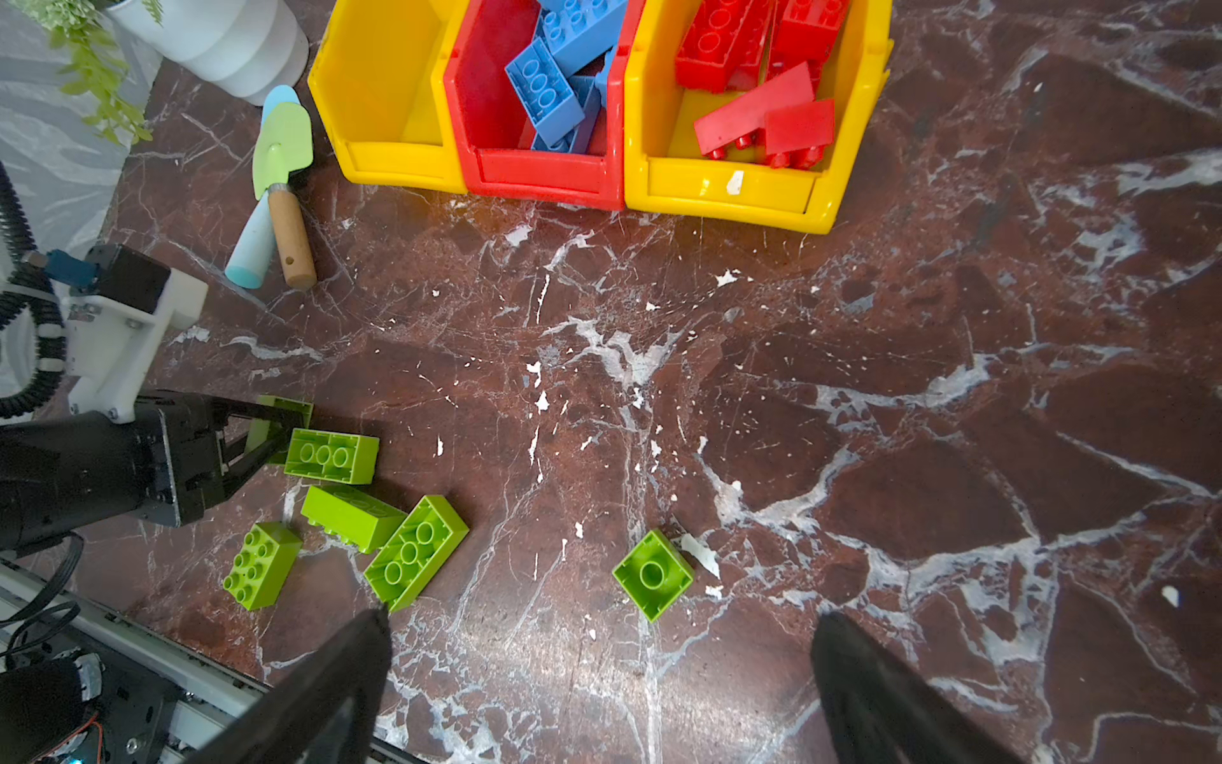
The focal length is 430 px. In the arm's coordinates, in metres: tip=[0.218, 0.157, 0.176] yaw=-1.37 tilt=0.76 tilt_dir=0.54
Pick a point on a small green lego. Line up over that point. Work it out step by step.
Small green lego: at (655, 577)
Going straight down, the gripper lands at: (674, 552)
Gap right in the image ≈ -0.012 m
Gap up in the image ≈ -0.012 m
Image right, in the arm's axes = (cos(yaw), sin(yaw)) = (cos(-1.37), sin(-1.37)) = (0.199, -0.980)
Image up, in the arm's axes = (-sin(yaw), cos(yaw)) = (0.980, 0.199)
Move = gap right × image right + gap up × image up = -0.012 × (0.199, -0.980) + (-0.012) × (0.980, 0.199) = (-0.014, 0.009) m
Target = tip + move = (0.218, 0.157) + (-0.014, 0.009) = (0.204, 0.166) m
Distance to move = √((-0.014)² + 0.009²) = 0.017 m
Lined up before the move (within 0.02 m)? 0.017 < 0.02, so yes
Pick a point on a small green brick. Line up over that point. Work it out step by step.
Small green brick: at (337, 457)
Going straight down, the gripper lands at: (674, 552)
Gap right in the image ≈ -0.238 m
Gap up in the image ≈ 0.056 m
Image right, in the arm's axes = (cos(yaw), sin(yaw)) = (cos(-1.37), sin(-1.37)) = (0.199, -0.980)
Image up, in the arm's axes = (-sin(yaw), cos(yaw)) = (0.980, 0.199)
Move = gap right × image right + gap up × image up = -0.238 × (0.199, -0.980) + 0.056 × (0.980, 0.199) = (0.008, 0.244) m
Target = tip + move = (0.218, 0.157) + (0.008, 0.244) = (0.226, 0.401) m
Distance to move = √(0.008² + 0.244²) = 0.244 m
Lined up before the move (within 0.02 m)? 0.244 ≥ 0.02, so no
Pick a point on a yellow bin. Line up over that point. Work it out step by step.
Yellow bin: at (676, 181)
Going straight down, the gripper lands at: (674, 552)
Gap right in the image ≈ 0.014 m
Gap up in the image ≈ 0.195 m
Image right, in the arm's axes = (cos(yaw), sin(yaw)) = (cos(-1.37), sin(-1.37)) = (0.199, -0.980)
Image up, in the arm's axes = (-sin(yaw), cos(yaw)) = (0.980, 0.199)
Move = gap right × image right + gap up × image up = 0.014 × (0.199, -0.980) + 0.195 × (0.980, 0.199) = (0.194, 0.025) m
Target = tip + move = (0.218, 0.157) + (0.194, 0.025) = (0.412, 0.182) m
Distance to move = √(0.194² + 0.025²) = 0.196 m
Lined up before the move (within 0.02 m)? 0.196 ≥ 0.02, so no
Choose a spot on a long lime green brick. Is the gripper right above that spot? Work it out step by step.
Long lime green brick: at (405, 566)
Going straight down, the gripper lands at: (674, 552)
Gap right in the image ≈ -0.174 m
Gap up in the image ≈ -0.012 m
Image right, in the arm's axes = (cos(yaw), sin(yaw)) = (cos(-1.37), sin(-1.37)) = (0.199, -0.980)
Image up, in the arm's axes = (-sin(yaw), cos(yaw)) = (0.980, 0.199)
Move = gap right × image right + gap up × image up = -0.174 × (0.199, -0.980) + (-0.012) × (0.980, 0.199) = (-0.046, 0.168) m
Target = tip + move = (0.218, 0.157) + (-0.046, 0.168) = (0.172, 0.325) m
Distance to move = √((-0.046)² + 0.168²) = 0.174 m
Lined up (within 0.02 m)? 0.174 ≥ 0.02, so no
